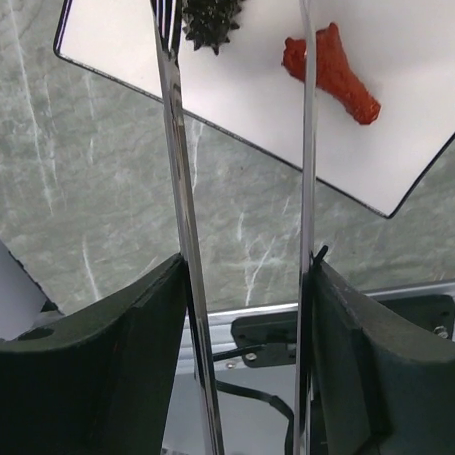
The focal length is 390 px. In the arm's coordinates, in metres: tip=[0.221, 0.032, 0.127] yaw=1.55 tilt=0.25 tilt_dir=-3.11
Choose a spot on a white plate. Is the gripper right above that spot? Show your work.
White plate: at (431, 42)
Spot straight below the gripper: (259, 143)
Offset right in the image ≈ 0.090 m
Offset up in the image ≈ 0.058 m
Image right, in the arm's axes = (cos(yaw), sin(yaw)) = (cos(1.55), sin(1.55)) = (0.021, 1.000)
Image up, in the arm's axes = (-sin(yaw), cos(yaw)) = (-1.000, 0.021)
Move = offset right * image right + offset up * image up = 0.090 * (0.021, 1.000) + 0.058 * (-1.000, 0.021) = (-0.056, 0.091) m
Goal = tip + move = (0.221, 0.032) + (-0.056, 0.091) = (0.165, 0.123) m
Distance to move = sqrt((-0.056)^2 + 0.091^2) = 0.107 m
Lined up (within 0.02 m)? 0.107 >= 0.02, so no
